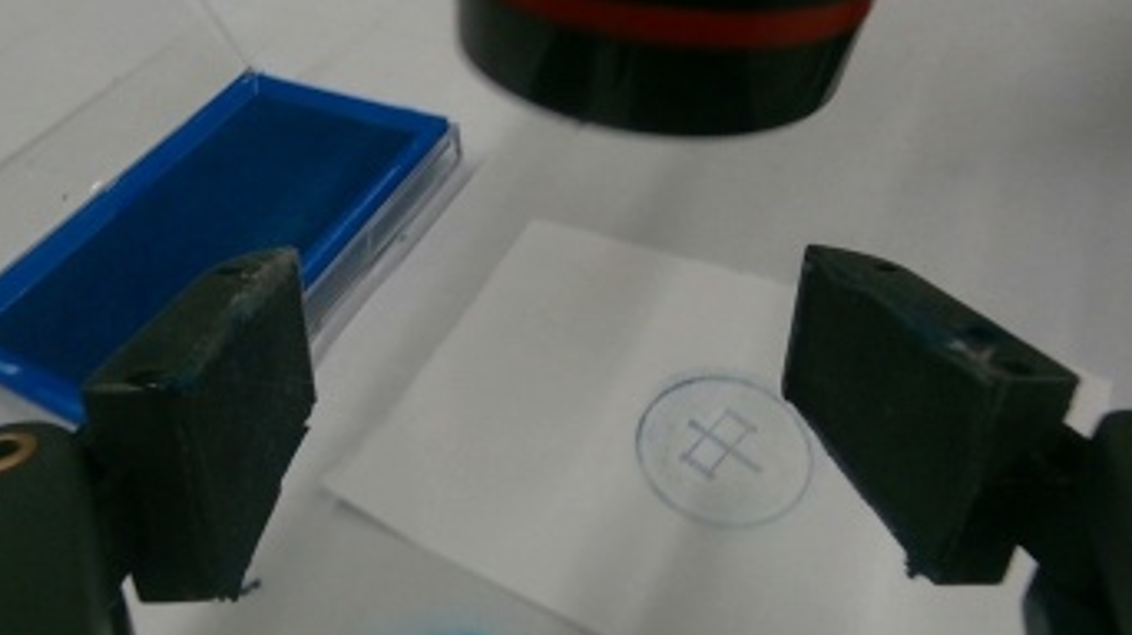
Input: How wide is the round blue imprint at <719, 448>, for grasping purposes? (in centimeters)
Output: Approx. 3.9 centimeters.
Input: How far do you reckon the round blue imprint at <719, 448> is from the paper slip at <607, 441>? (in centimeters)
Output: Approx. 2.6 centimeters.
Input: Give me the depth of the paper slip at <607, 441>. (in centimeters)
Output: Approx. 17.0 centimeters.
